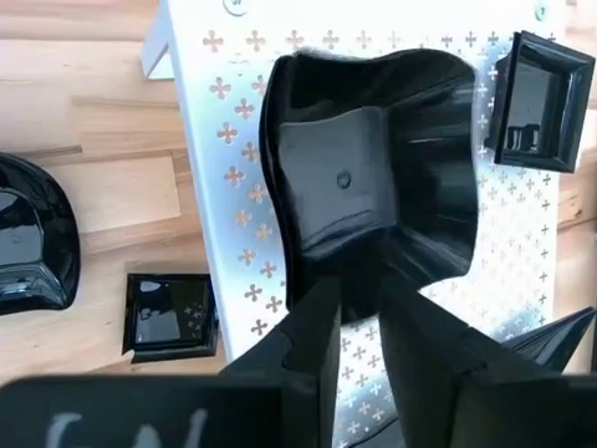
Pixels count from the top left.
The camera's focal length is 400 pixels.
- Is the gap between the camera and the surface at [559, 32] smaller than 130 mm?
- No.
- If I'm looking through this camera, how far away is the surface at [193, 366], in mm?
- It's 307 mm away.
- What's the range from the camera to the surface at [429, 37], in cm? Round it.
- That's 18 cm.
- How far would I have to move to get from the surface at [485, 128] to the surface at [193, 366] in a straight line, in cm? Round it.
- Around 26 cm.
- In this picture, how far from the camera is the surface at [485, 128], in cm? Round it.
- 21 cm, roughly.
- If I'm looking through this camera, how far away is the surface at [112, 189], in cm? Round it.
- It's roughly 26 cm from the lens.
